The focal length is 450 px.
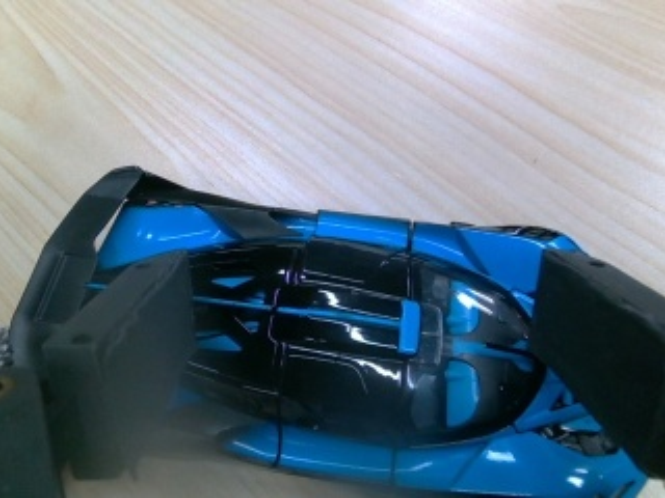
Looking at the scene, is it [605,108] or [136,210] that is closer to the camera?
[136,210]

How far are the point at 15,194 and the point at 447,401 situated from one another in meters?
0.159

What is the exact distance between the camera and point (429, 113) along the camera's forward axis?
0.165 metres

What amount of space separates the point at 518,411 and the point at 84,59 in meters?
0.205

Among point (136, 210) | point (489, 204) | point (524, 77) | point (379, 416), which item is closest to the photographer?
point (379, 416)

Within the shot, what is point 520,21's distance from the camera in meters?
0.184

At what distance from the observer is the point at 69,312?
10.4cm

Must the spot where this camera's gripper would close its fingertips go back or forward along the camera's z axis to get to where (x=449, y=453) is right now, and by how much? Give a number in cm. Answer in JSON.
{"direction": "back", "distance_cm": 1.9}

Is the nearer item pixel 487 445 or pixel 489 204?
pixel 487 445

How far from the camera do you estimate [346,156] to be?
6.21 inches

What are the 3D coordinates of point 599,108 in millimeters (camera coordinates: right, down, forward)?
(95, -50, 162)

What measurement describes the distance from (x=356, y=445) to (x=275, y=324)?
30 mm

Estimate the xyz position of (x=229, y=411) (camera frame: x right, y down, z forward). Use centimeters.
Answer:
(-2.2, 3.4, 9.5)

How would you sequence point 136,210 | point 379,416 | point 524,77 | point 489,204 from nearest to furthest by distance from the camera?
point 379,416
point 136,210
point 489,204
point 524,77

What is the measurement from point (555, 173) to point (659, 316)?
0.317 feet

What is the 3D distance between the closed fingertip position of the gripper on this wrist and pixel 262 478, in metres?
0.057

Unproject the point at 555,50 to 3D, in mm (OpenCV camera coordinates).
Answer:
(87, -77, 176)

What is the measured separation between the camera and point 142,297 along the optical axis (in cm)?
6.9

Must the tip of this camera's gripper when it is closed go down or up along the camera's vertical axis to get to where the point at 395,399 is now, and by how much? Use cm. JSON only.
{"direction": "down", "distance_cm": 2.4}

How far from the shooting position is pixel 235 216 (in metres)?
0.115

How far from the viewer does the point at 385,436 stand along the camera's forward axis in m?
0.093

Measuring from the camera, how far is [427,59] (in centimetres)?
17.7

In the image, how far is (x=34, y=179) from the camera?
0.524 ft

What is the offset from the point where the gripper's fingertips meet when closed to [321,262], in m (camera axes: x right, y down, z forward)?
(-0.009, -0.003, -0.010)

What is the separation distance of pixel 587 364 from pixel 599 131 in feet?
0.373

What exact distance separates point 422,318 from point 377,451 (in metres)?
0.029

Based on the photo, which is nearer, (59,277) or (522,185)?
(59,277)
